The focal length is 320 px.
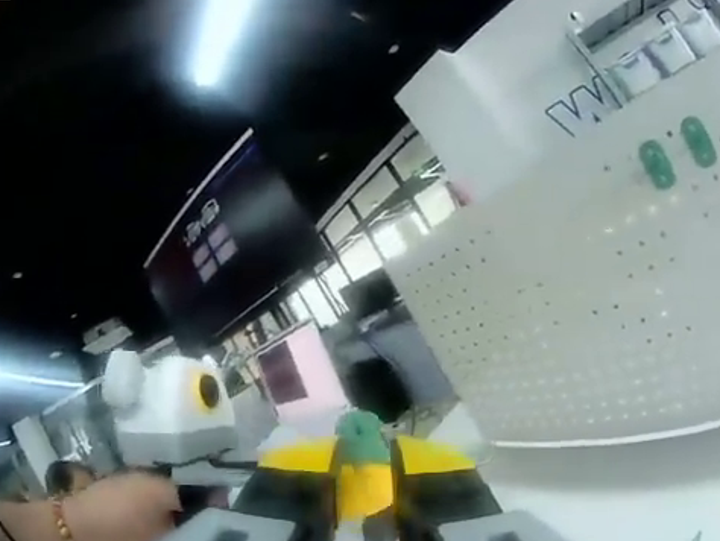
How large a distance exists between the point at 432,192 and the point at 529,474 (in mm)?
3877

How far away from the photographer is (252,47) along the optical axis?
175.5cm

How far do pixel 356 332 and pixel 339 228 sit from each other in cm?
277.7

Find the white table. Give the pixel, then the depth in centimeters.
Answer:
[585, 506], 22.7 centimeters

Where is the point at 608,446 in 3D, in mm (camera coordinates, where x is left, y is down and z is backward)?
(-339, 233, -289)

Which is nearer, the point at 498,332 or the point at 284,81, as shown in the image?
the point at 498,332

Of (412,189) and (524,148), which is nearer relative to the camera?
(524,148)

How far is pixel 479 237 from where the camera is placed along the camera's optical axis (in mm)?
359

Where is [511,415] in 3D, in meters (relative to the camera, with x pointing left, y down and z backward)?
(-0.232, 0.220, -0.417)

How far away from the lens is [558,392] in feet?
1.123

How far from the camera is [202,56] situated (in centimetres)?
143.3

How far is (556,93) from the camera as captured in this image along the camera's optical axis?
198.7 centimetres

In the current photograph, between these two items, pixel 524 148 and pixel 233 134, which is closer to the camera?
pixel 524 148

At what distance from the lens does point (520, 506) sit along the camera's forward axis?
0.984 feet

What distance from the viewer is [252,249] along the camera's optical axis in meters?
0.672

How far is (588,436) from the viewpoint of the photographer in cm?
31.7

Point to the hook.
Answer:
[362, 439]

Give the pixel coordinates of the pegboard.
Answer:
[614,278]

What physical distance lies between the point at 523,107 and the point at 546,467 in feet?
9.049

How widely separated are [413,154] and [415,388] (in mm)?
2836
